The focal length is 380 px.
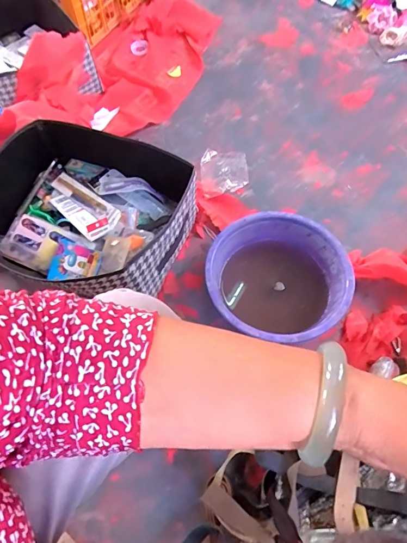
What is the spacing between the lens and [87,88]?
1136 mm

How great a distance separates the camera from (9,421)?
0.697 feet

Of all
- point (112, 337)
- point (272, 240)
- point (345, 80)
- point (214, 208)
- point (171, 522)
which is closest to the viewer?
point (112, 337)

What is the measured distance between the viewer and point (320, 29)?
1.357 metres

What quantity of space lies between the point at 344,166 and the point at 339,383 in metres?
0.965

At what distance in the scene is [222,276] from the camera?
2.816 feet

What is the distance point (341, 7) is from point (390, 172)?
2.673 ft

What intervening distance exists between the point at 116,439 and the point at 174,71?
1.250 m

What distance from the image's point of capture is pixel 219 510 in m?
0.580

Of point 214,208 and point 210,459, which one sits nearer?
point 210,459

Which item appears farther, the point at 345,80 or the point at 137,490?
the point at 345,80

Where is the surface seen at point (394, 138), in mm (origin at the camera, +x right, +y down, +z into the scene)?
(560, -389, 1117)

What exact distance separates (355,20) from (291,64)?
0.336 m

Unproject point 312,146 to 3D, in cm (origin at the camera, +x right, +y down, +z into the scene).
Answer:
(31.0, -35.6, 108.9)

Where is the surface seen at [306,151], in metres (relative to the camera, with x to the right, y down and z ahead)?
(0.292, -0.340, 1.083)

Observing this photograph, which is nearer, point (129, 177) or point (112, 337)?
point (112, 337)

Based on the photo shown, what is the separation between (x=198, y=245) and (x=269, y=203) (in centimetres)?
22.5

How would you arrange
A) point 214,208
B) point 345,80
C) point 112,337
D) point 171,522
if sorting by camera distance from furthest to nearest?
point 345,80
point 214,208
point 171,522
point 112,337

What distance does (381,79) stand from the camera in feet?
4.107

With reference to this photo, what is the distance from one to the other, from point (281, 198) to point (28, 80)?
73.0 centimetres

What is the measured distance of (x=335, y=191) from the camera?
1.021 meters

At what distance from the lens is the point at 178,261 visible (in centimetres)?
90.0

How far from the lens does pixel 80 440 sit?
0.776 ft
